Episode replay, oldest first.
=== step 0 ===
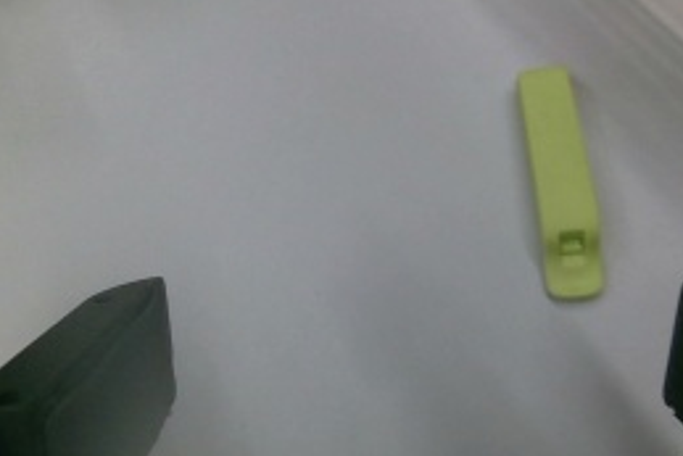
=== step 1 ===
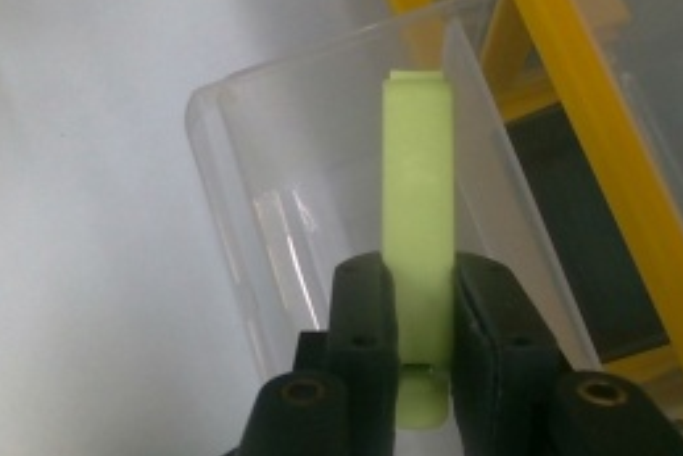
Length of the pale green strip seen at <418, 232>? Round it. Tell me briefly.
Roughly 6 cm at its longest.
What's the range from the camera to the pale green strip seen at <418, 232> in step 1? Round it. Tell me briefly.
9 cm, roughly.
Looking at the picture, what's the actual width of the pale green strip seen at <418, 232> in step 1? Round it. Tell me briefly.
roughly 1 cm
